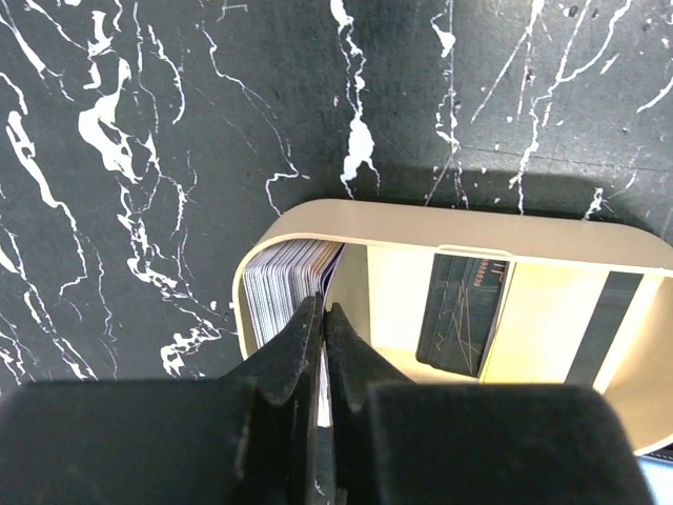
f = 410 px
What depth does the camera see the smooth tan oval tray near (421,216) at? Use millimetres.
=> 166 mm from the camera.
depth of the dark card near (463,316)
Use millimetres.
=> I'd say 198 mm.
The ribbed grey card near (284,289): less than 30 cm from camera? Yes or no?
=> Yes
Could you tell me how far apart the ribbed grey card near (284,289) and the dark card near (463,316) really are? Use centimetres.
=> Roughly 9.6 cm.
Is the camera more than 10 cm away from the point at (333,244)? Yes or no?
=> Yes
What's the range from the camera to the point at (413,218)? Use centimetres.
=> Estimated at 16.4 cm.
